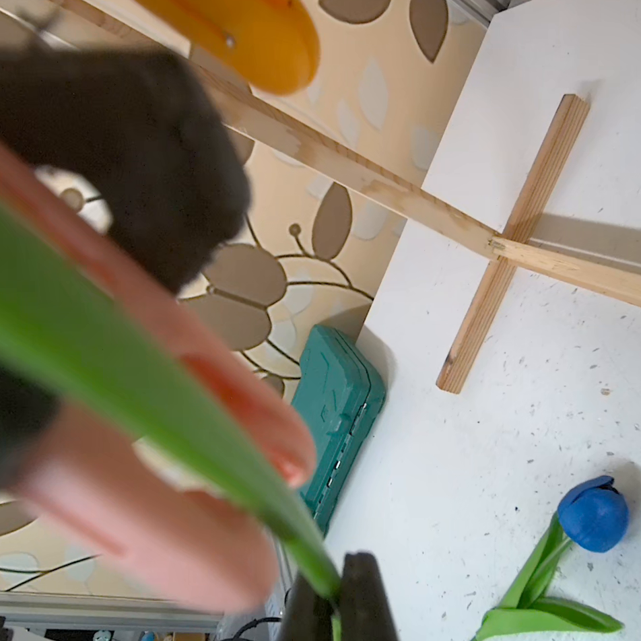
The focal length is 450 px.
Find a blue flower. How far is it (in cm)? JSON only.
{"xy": [594, 510], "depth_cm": 27.3}
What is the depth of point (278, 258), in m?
0.651
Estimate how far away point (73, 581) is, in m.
0.753
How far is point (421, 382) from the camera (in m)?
0.504
